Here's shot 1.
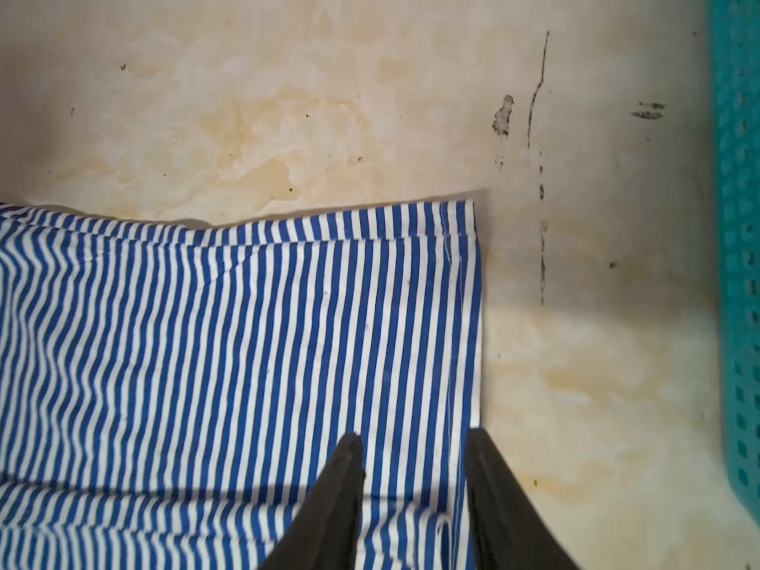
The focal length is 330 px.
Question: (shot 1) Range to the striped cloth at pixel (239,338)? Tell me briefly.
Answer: Maybe 8.1 in.

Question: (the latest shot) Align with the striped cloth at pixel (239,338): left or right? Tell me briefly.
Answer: Left.

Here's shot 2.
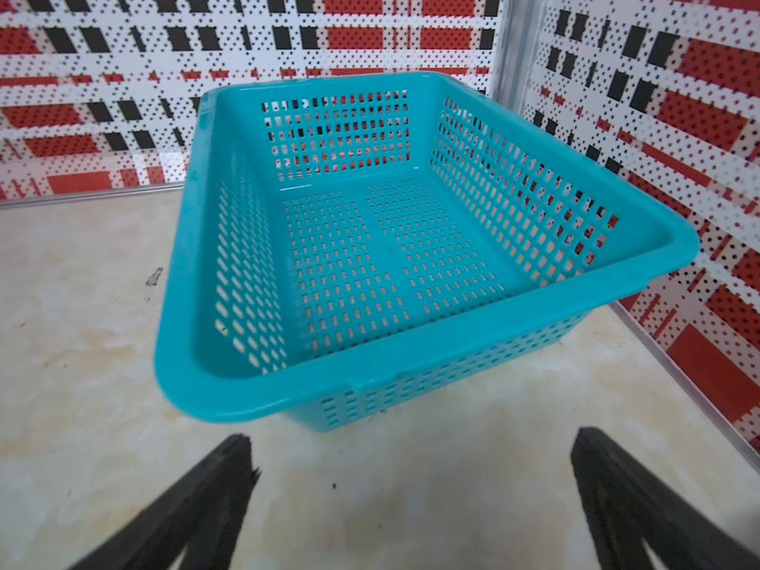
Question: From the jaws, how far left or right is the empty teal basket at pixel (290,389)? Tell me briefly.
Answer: For the empty teal basket at pixel (290,389): 1.6 in left.

